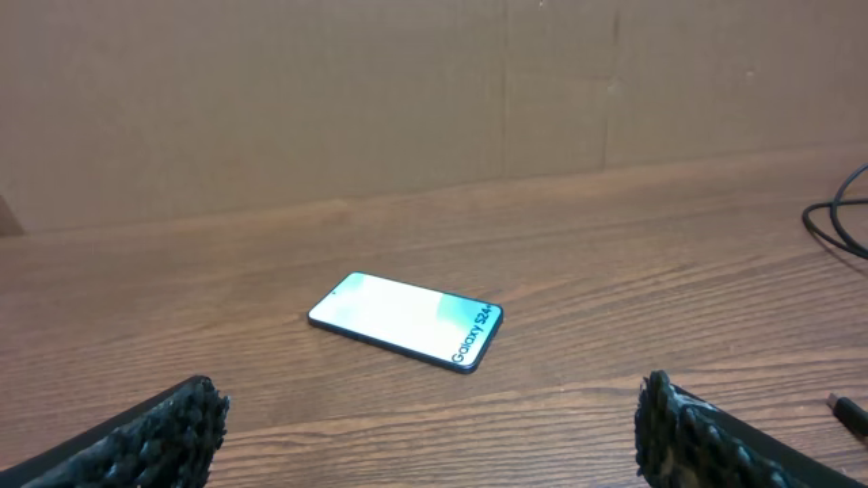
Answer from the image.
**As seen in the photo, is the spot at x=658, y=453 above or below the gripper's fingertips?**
The spot at x=658, y=453 appears below the gripper's fingertips in the photo.

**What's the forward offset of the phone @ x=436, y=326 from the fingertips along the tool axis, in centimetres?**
Close to 22 cm.

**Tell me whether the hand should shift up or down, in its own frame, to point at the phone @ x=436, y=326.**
You'd move down.

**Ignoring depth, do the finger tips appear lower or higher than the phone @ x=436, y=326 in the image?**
The finger tips are lower in the image.

